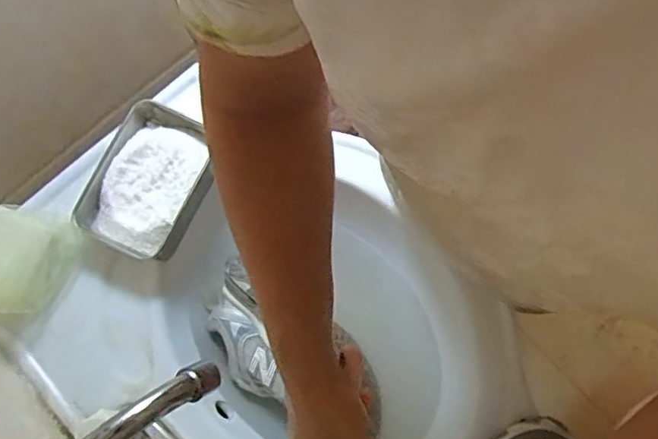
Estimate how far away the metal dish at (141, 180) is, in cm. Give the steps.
Endpoints: (186, 115), (114, 248)
Physical span ≈ 15.7 cm
Apparent span = √((186 − 114)² + (248 − 115)²) = 151 px
Focal length ≈ 530 px
Depth = focal length × physical span ÷ apparent span = 530 × 15.7 ÷ 151 = 55.1 cm
